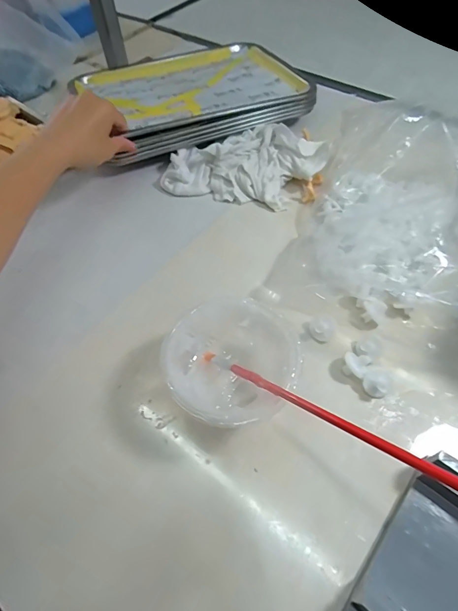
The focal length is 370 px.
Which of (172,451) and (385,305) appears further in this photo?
(385,305)

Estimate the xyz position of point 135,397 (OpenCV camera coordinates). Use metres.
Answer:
(-0.088, 0.086, 0.345)

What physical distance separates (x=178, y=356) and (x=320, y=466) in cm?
15.5

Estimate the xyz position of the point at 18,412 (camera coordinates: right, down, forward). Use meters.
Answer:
(-0.193, 0.098, 0.337)

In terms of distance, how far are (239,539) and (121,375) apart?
0.579 ft

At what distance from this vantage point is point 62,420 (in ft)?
1.093

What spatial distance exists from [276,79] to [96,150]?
14.25 inches

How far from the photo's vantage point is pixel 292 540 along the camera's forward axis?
284 mm

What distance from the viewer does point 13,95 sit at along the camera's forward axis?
634mm

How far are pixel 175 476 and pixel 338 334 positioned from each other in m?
0.206

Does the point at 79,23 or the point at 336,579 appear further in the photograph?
the point at 79,23

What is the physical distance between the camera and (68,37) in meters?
0.625

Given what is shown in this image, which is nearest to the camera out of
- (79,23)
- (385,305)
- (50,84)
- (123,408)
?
(123,408)

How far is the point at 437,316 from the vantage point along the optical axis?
38.7 centimetres

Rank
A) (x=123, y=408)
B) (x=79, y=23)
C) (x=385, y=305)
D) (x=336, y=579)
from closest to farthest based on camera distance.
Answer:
(x=336, y=579) → (x=123, y=408) → (x=385, y=305) → (x=79, y=23)

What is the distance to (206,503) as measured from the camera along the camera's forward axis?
300 mm

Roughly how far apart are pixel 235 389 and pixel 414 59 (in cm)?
78.2

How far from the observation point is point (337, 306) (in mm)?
396

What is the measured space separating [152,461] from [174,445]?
2.3 centimetres

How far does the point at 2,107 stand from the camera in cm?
58.6

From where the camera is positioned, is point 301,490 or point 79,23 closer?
point 301,490

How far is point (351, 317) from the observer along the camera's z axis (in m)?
0.390

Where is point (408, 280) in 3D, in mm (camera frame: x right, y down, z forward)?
(194, -27, 398)
